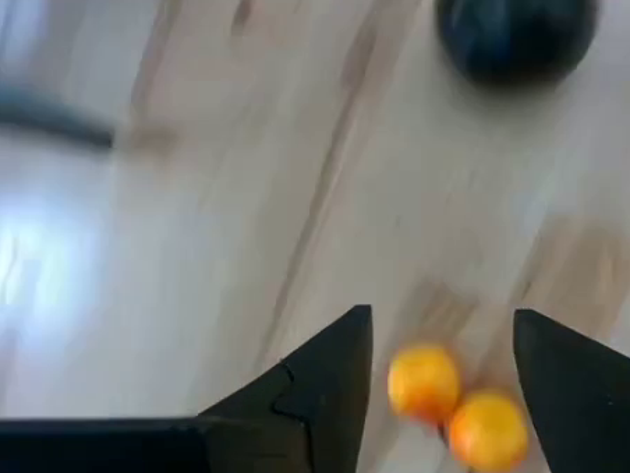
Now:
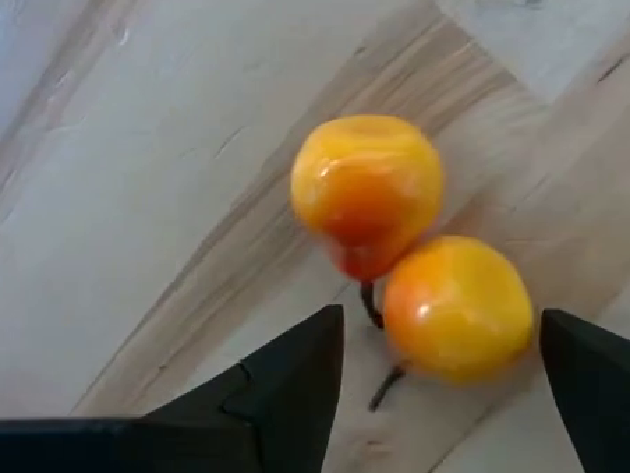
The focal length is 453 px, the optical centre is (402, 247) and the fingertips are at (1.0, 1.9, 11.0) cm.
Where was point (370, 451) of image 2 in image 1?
out of view
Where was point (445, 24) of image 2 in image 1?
[437, 289]
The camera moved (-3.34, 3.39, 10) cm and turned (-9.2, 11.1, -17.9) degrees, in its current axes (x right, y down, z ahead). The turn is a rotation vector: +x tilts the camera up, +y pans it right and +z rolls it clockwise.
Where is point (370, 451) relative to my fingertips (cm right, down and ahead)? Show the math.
Match in image 1: out of view, so can't triangulate
Estimated depth ≈ 11.7 cm
Right of the camera = (x − centre x) × depth / focal length = (370 − 402) × 11.7 / 453 = -0.8 cm
Down from the camera = (y − centre y) × depth / focal length = (451 − 247) × 11.7 / 453 = 5.3 cm
From the fingertips = (right, down, depth) − fingertips = (-0.8, 5.3, 11.7) − (1.0, 1.9, 11.0) = (-1.8, 3.4, 0.7) cm
Is that point where the fingertips would close? no
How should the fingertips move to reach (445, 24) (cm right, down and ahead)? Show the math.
Match in image 1: (437, 289)
Lens distortion: small
With the camera's turn undone = (437, 289) rotated by (9.2, -11.1, 17.9) degrees = (347, 212)
Disparity in y = 212 − 24 = 188 px
Pixels from centre = 212 − 247 = -35 px
Depth = (focal length × move down − pixels from centre × move ahead) / disparity = (453 × 3.39 − (-35) × 10) / 188 = (1535.67 − (-350)) / 188 = 1885.67 / 188 = 10.0 cm
Right of the camera = (x − centre x) × depth / focal length = (445 − 402) × 10.0 / 453 = 0.9 cm
Down from the camera = (y − centre y) × depth / focal length = (24 − 247) × 10.0 / 453 = -4.9 cm
From the fingertips = (right, down, depth) − fingertips = (0.9, -4.9, 10.0) − (1.0, 1.9, 11.0) = (-0.1, -6.8, -1.0) cm
Is that point where the fingertips would close? no
